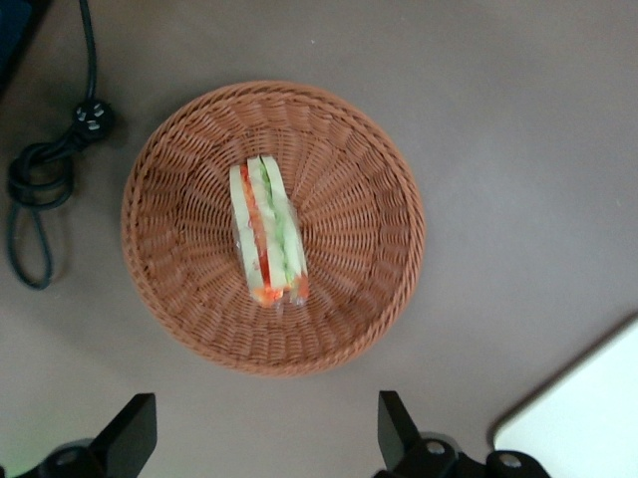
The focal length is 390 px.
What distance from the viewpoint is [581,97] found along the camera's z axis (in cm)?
39.5

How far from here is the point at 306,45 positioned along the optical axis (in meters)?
0.383

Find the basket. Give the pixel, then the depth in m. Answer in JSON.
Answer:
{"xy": [369, 188], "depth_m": 0.404}

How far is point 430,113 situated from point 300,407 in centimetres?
37.6

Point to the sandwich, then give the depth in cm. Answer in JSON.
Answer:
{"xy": [267, 234], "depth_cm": 32.5}

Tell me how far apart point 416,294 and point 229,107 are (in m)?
0.282

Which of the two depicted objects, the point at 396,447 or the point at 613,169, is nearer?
the point at 396,447

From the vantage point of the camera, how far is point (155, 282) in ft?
1.282

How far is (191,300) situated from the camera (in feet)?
1.371

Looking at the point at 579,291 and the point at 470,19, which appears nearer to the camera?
the point at 470,19

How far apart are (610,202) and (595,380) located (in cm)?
21.9

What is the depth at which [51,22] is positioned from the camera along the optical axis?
1.235 feet

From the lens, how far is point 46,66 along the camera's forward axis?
1.266 ft

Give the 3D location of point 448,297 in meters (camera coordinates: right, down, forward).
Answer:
(0.146, 0.062, 0.447)

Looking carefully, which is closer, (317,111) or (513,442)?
(317,111)

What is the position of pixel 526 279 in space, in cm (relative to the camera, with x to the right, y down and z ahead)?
(23.6, 4.1, 44.2)

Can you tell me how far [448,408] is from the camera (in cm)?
48.2

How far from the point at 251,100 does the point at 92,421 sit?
0.443m

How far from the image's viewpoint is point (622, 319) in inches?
17.88
